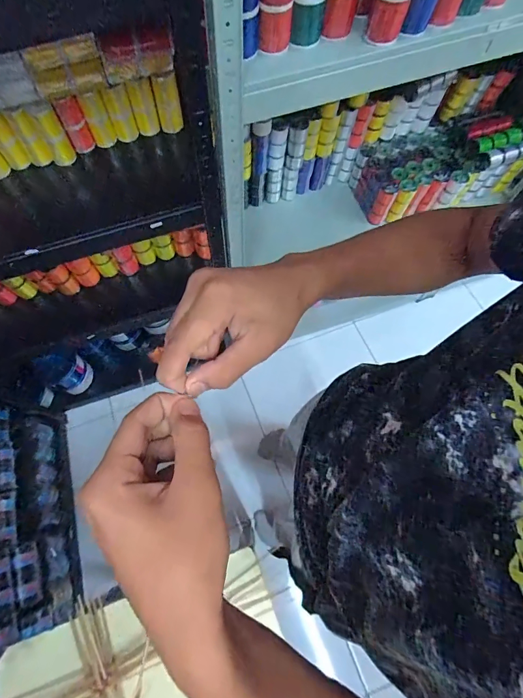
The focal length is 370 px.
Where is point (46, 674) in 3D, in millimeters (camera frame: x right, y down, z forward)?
(-306, 449, 550)

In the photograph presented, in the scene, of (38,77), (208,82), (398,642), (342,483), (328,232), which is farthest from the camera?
(328,232)

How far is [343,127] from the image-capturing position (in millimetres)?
879

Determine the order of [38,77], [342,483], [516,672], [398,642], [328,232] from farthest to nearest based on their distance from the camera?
[328,232] > [38,77] > [342,483] > [398,642] > [516,672]

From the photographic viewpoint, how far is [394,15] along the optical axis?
17.58 inches

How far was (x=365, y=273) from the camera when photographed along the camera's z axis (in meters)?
0.345

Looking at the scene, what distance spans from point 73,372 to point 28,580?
0.611m

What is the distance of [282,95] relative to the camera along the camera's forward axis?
18.52 inches

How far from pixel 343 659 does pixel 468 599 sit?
436mm

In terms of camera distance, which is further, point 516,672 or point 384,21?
point 384,21

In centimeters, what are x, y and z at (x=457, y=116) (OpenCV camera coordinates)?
(49.5, -60.2, 94.8)

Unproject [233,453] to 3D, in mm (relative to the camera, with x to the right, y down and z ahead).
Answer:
(-113, 360, 1381)

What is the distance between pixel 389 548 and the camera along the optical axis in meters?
0.315

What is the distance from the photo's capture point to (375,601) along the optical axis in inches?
13.91

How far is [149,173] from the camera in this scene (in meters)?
0.728

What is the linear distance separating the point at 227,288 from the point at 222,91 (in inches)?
13.26

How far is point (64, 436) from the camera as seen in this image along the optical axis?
1.380 metres

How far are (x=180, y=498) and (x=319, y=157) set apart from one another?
37.16 inches

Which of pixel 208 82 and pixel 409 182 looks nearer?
pixel 208 82

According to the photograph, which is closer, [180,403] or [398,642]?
[180,403]

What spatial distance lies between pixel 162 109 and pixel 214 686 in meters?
0.742

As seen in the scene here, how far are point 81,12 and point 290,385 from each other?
1.156 metres

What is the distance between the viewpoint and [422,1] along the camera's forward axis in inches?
17.25
